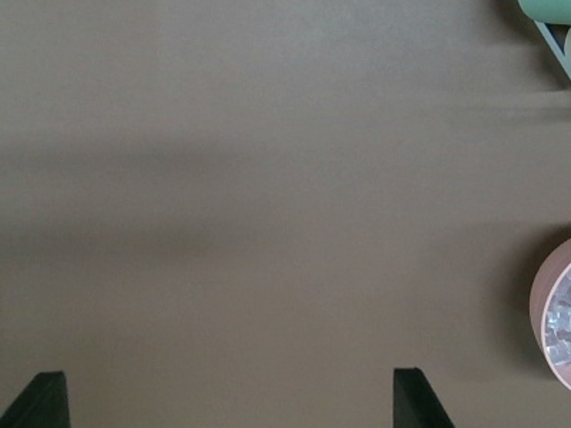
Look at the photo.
Camera-wise, the surface at column 29, row 10 or the surface at column 17, row 350, which is closer? Tell me briefly.
The surface at column 29, row 10 is nearer the lens.
Camera-wise, the surface at column 207, row 29 or the surface at column 544, row 405, which is closer? Tell me briefly.
The surface at column 207, row 29 is nearer the lens.
Find the distance between the surface at column 494, row 99 and the camera. A rough figure will do. Tell me briefly.
Roughly 24 in.
Does the surface at column 428, row 9 fall at a range of less than 12 in from the camera?
Nope.
Taking 50 in as the threshold, is the surface at column 247, row 100 beyond it from the camera?
Nope.
Estimate the true distance between the surface at column 207, row 29 and the surface at column 544, row 405. A rough figure will do. Tell me briefly.
About 24 in apart.
